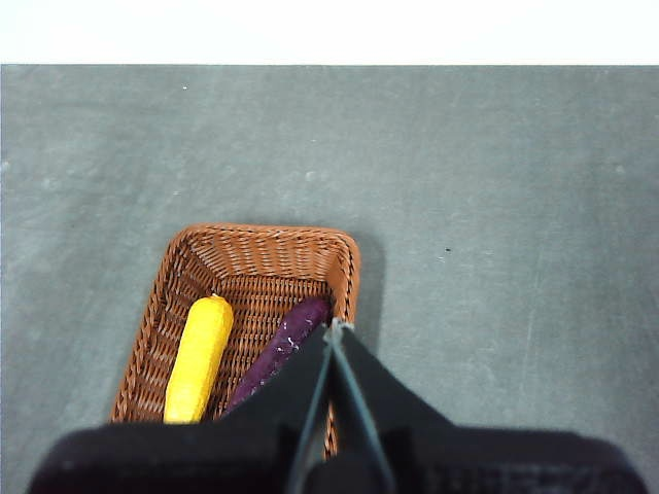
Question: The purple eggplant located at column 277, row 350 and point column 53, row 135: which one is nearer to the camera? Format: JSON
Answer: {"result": "purple eggplant located at column 277, row 350"}

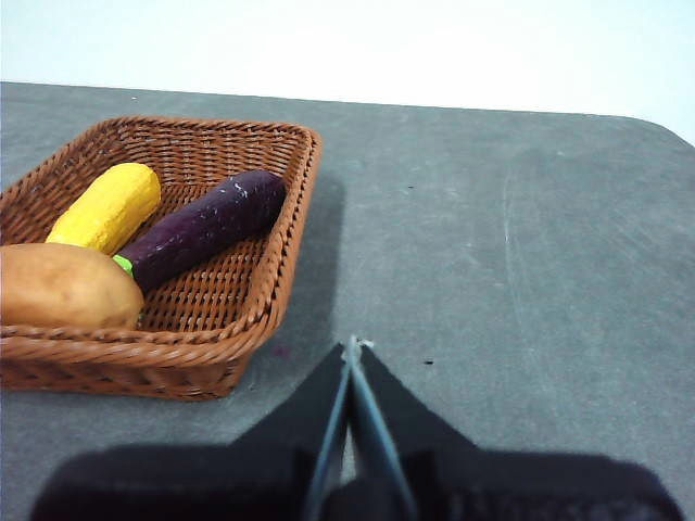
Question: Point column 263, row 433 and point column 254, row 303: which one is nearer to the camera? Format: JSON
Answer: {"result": "point column 263, row 433"}

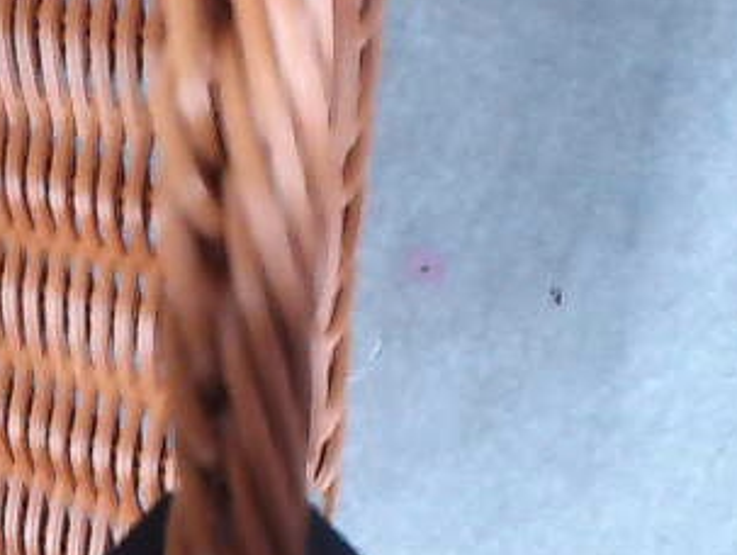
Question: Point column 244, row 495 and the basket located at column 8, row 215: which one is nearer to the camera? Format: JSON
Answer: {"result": "point column 244, row 495"}

